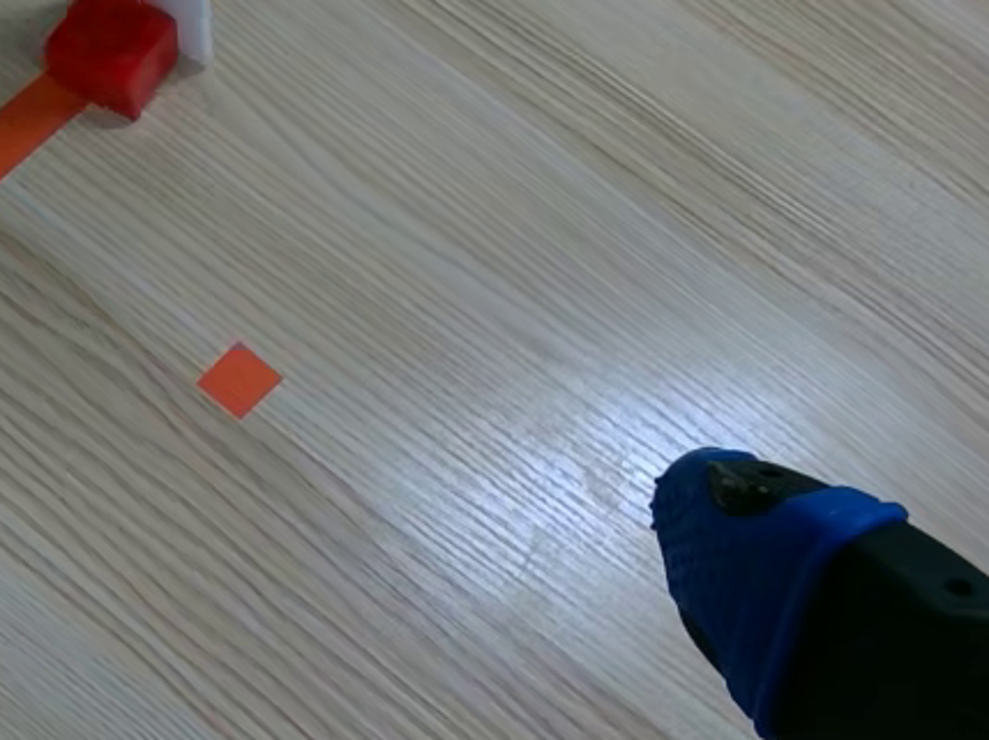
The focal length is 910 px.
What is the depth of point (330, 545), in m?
0.285
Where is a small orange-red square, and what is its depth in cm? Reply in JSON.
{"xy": [240, 379], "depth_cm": 29.6}
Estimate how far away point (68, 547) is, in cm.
27.0
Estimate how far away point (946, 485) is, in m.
0.329
